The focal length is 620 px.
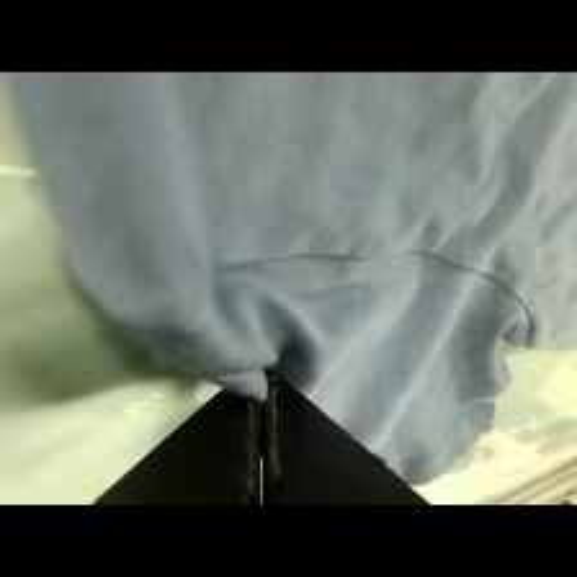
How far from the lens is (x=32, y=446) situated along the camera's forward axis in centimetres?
15.2

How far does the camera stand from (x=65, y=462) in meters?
0.16

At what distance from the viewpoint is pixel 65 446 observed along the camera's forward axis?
6.24 inches

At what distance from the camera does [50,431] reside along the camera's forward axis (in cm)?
15.3

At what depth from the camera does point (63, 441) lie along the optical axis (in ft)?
0.52

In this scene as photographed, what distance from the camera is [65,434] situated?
0.16 meters

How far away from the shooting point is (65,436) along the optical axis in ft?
0.52

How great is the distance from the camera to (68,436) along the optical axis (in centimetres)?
15.7

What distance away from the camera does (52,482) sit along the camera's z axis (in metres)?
0.16
